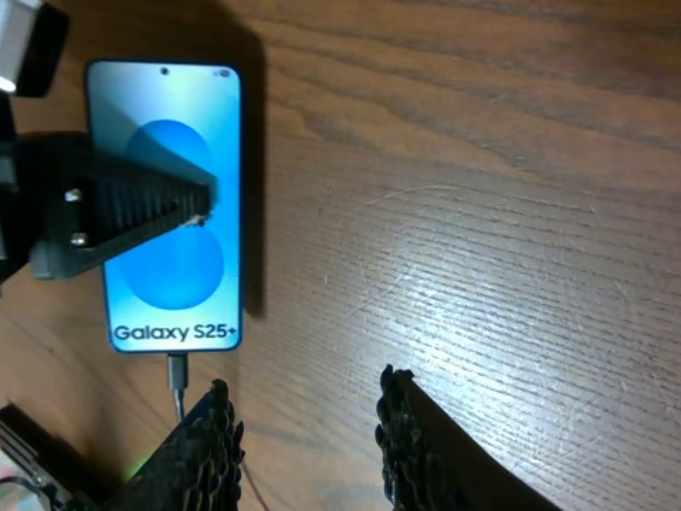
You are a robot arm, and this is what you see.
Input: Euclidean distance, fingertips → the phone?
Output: 7.0in.
